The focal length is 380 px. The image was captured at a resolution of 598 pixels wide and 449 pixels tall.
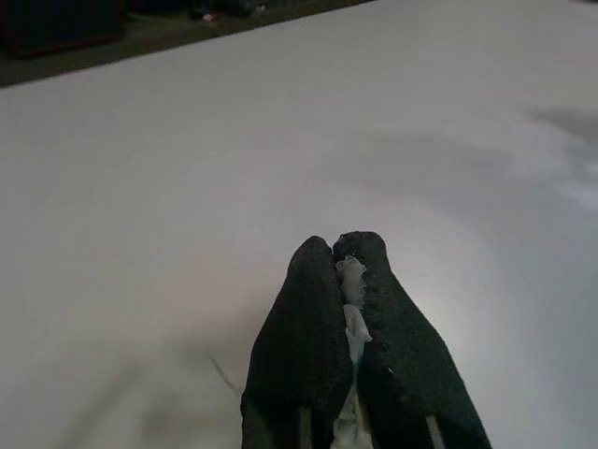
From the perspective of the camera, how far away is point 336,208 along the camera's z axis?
0.740 feet

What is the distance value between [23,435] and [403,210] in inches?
7.79

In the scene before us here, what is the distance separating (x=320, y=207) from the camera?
22.6 cm

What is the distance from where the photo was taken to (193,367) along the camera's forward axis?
0.497 feet

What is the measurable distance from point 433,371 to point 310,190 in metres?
0.184

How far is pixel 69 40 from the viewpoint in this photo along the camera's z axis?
0.788 meters

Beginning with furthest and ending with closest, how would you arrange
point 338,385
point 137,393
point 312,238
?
point 137,393
point 312,238
point 338,385

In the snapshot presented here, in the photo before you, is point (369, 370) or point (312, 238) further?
point (312, 238)

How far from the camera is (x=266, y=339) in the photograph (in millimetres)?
67

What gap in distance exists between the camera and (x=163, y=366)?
152mm

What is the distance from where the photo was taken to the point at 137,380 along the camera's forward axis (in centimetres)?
14.8

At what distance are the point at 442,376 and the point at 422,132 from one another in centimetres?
26.3

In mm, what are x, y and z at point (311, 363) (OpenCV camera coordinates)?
(2, 22, 60)

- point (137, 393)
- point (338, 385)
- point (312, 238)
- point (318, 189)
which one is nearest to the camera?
point (338, 385)

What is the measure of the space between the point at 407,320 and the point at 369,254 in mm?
19

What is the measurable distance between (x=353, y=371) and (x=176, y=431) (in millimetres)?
102

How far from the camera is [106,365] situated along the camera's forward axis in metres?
0.152

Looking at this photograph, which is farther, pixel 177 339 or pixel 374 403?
pixel 177 339

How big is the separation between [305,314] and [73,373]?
12.9cm

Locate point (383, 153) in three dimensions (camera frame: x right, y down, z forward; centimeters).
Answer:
(5.9, -4.9, 27.1)

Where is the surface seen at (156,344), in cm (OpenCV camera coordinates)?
(-6.0, 5.1, 15.9)

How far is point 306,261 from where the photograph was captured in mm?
79

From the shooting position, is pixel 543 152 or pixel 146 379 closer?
pixel 146 379
